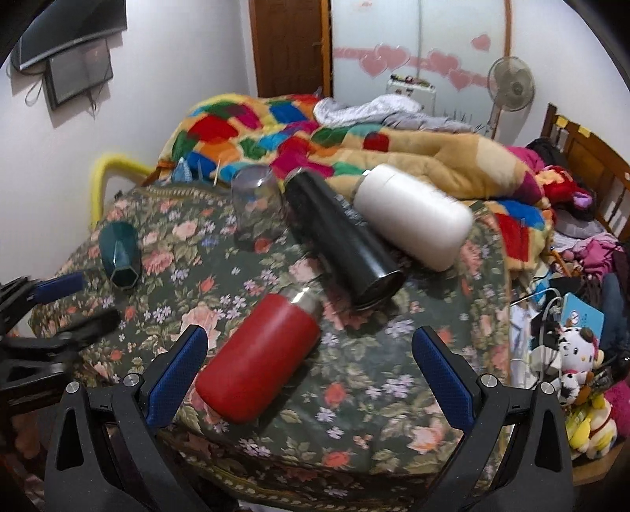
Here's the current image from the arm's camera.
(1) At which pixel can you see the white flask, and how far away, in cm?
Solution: 411,225, 24.0 cm
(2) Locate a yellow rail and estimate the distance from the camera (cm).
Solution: 106,169, 94.0 cm
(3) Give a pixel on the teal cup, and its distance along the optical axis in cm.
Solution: 118,252, 26.0 cm
